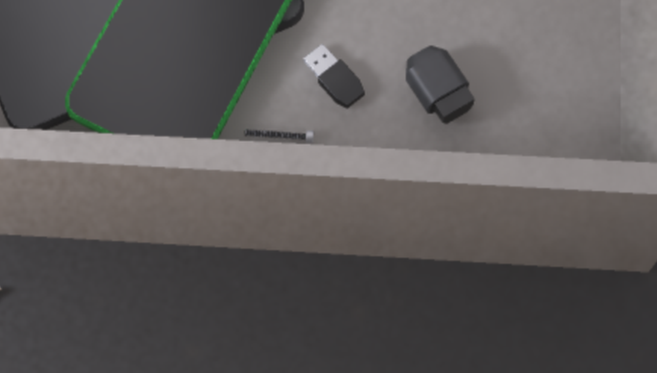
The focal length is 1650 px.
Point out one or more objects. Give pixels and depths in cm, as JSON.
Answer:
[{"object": "plug", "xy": [335, 78], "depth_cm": 78.8}, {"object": "phone", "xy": [200, 5], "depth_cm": 78.9}]

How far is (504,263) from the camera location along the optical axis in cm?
77.1

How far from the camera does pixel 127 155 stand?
26.03 inches

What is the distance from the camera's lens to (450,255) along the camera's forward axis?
76.4 cm

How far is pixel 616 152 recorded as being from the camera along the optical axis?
786 millimetres

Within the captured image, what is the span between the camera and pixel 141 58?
0.781 metres

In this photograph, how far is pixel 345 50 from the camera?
0.800 meters

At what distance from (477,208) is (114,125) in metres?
0.187

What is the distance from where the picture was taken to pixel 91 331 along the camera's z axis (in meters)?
0.762

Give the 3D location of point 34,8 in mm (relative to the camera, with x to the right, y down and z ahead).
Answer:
(-144, -87, 798)

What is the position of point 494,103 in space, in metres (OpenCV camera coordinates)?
(0.079, -0.040, 0.793)

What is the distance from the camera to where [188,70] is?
0.780 m
